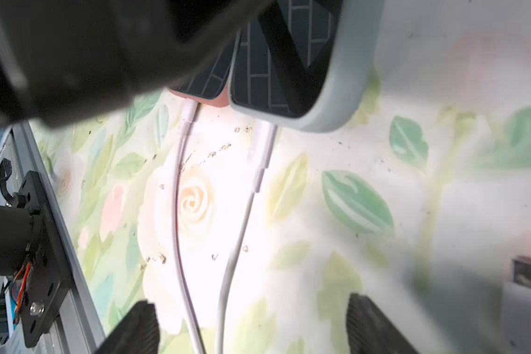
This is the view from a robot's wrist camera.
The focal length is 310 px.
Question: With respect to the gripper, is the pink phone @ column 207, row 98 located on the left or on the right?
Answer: left

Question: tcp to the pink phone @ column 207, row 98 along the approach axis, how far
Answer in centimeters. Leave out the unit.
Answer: 13

